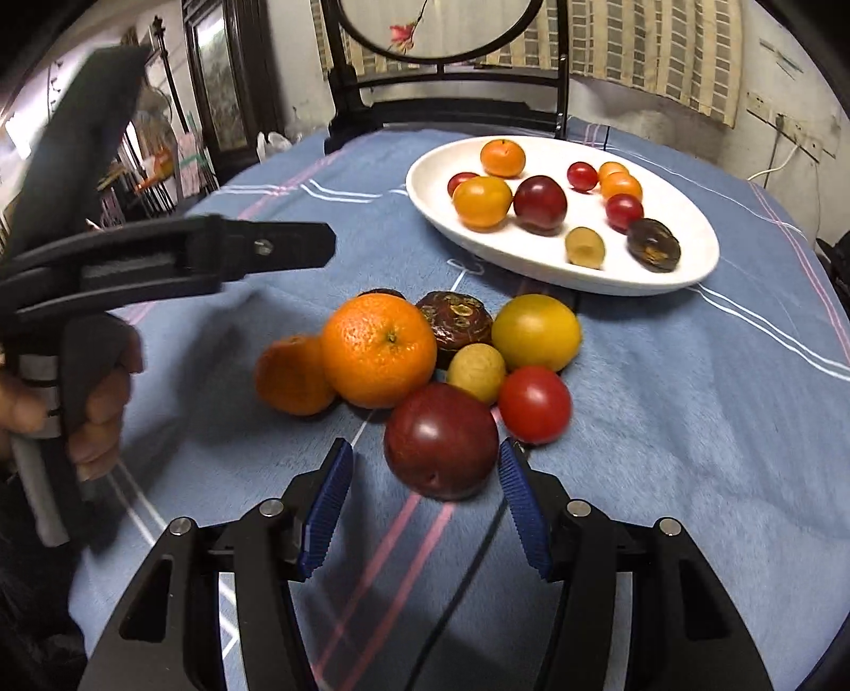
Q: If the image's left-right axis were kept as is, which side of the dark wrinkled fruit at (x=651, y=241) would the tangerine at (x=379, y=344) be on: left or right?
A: Left.
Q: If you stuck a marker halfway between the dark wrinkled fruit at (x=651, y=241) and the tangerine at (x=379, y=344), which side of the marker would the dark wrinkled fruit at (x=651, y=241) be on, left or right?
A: Right.
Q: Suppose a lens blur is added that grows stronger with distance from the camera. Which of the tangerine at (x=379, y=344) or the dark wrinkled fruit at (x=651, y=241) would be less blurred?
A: The tangerine.
